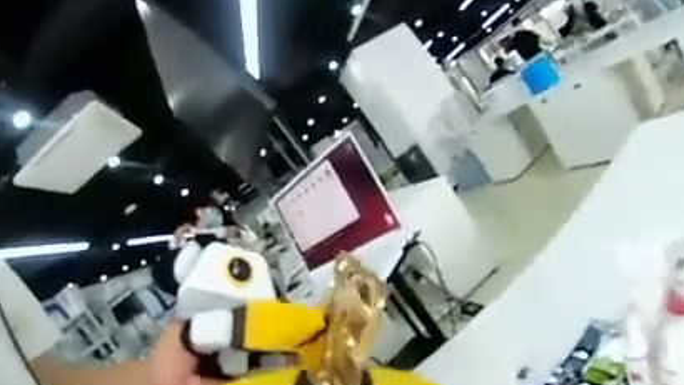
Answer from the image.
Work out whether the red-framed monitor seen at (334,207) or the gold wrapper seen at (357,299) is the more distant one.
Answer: the red-framed monitor
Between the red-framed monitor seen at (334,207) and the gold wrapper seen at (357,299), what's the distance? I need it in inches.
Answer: 27.0 in
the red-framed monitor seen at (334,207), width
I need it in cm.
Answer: 22.5 cm
